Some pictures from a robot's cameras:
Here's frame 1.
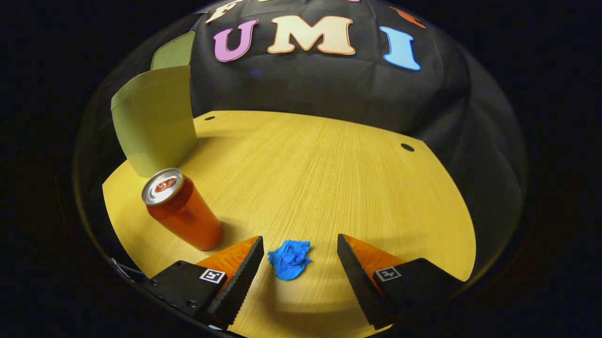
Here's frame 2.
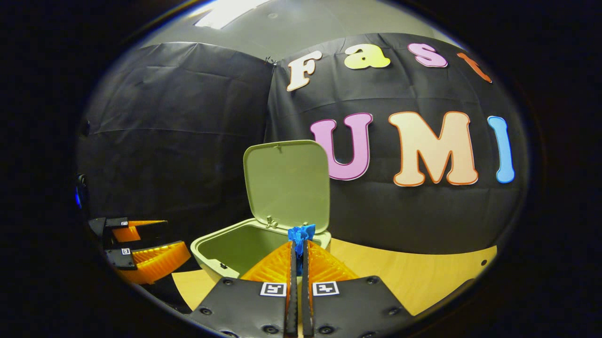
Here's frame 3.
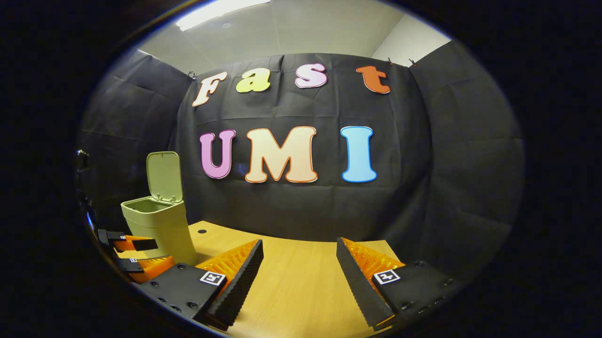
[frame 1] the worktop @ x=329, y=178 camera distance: 29 cm
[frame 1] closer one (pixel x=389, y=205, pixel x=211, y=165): pixel x=389, y=205
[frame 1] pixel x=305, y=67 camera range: 48 cm
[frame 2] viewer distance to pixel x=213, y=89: 63 cm
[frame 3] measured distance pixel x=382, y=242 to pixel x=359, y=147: 58 cm
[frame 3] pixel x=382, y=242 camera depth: 62 cm
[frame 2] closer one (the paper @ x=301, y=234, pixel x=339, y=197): the paper @ x=301, y=234
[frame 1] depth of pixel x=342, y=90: 51 cm
